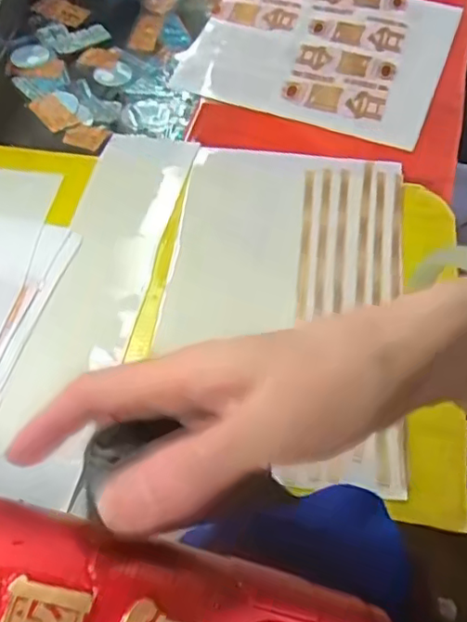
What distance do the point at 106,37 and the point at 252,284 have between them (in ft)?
1.299

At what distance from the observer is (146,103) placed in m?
0.590

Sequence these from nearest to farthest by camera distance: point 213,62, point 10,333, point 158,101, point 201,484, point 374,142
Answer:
1. point 201,484
2. point 10,333
3. point 374,142
4. point 213,62
5. point 158,101

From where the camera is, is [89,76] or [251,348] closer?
[251,348]

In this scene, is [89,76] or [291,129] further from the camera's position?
[89,76]

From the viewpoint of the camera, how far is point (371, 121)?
1.607 ft

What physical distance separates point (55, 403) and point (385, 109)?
0.384 m

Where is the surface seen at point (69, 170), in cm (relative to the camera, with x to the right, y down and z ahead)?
(-12.8, -10.9, 45.8)

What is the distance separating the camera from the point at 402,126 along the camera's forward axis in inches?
19.17

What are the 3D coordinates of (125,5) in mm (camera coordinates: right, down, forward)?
(-131, -373, 717)

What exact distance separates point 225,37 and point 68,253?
27.1cm

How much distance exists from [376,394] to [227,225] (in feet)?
0.801

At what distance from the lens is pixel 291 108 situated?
19.57 inches

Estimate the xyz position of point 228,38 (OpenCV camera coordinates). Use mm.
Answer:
(-4, -251, 547)

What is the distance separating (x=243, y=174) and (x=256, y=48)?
6.71 inches

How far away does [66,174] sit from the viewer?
0.455 m

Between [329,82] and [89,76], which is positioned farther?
[89,76]

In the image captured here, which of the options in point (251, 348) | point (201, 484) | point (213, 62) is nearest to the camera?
point (201, 484)

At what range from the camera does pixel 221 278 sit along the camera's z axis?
1.361ft

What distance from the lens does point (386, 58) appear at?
1.757ft

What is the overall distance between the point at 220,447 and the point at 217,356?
0.135ft

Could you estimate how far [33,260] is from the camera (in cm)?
41.8

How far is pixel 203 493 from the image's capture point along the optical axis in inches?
7.54
